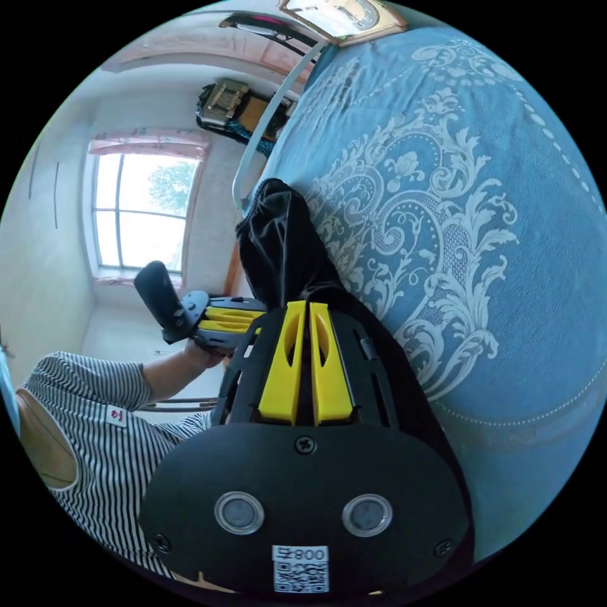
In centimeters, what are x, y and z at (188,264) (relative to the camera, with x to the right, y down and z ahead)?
(-271.9, -100.9, 347.4)

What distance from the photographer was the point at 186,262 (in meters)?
3.43

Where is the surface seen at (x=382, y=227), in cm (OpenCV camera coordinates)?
(10.6, -11.3, 22.1)

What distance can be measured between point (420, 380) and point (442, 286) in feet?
0.35

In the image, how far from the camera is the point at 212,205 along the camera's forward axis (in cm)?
280.9

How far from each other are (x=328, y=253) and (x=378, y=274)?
0.369ft

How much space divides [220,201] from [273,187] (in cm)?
333.8

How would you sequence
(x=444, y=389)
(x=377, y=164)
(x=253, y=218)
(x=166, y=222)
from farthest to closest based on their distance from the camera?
(x=166, y=222), (x=253, y=218), (x=377, y=164), (x=444, y=389)

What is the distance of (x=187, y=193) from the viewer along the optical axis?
8.258ft

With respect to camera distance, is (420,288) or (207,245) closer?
(420,288)

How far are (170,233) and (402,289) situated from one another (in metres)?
4.41

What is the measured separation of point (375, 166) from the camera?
0.23 m

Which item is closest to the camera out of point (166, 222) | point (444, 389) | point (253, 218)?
point (444, 389)

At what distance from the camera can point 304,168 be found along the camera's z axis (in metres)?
0.41

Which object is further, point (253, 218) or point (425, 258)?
point (253, 218)

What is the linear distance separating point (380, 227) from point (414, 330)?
0.480 ft

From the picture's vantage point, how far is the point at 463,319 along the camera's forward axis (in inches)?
5.41

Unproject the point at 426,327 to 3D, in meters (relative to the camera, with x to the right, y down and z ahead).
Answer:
(0.131, 0.021, 0.170)

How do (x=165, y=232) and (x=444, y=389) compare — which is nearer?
(x=444, y=389)

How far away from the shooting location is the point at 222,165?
2.29 metres

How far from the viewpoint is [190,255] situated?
3.36 meters

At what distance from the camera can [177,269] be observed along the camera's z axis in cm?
353.8

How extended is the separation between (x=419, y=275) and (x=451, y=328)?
0.07 meters
